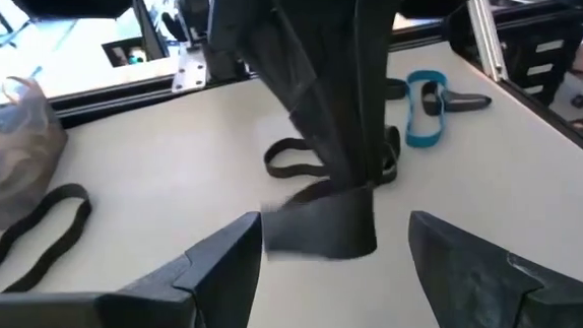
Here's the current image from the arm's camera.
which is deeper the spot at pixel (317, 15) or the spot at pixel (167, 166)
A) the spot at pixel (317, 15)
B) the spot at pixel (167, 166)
B
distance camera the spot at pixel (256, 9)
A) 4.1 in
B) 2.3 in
A
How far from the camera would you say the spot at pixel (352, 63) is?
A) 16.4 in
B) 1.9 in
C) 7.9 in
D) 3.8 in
D
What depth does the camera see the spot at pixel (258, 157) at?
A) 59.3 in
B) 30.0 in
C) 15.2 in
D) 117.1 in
C
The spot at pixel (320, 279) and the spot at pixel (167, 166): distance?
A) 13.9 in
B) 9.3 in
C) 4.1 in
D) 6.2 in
B
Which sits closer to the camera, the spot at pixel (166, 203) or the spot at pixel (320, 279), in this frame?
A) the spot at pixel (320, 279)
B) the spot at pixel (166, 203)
A
